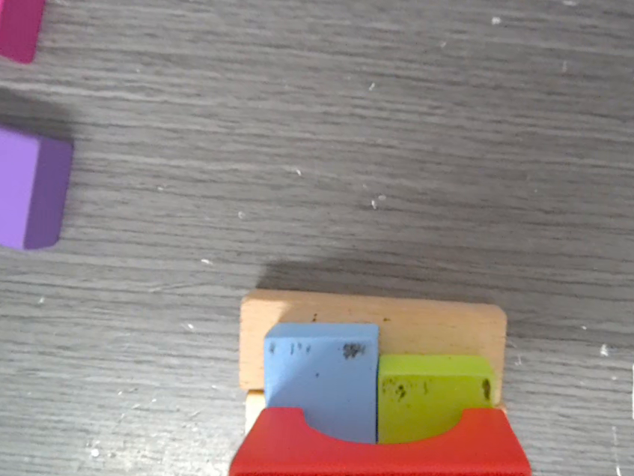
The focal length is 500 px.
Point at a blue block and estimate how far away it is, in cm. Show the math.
Position in the image: (321, 359)
Opposite edges: (265, 381), (377, 383)
Size in the image = sqrt((377 - 265)**2 + (383 - 381)**2) = 112 px
Real size ~ 2.8 cm
Depth = focal length * real size / size in the image = 500 * 2.8 / 112 = 12.5 cm
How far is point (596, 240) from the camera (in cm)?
15.2
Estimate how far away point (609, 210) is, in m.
0.151
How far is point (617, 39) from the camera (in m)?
0.146
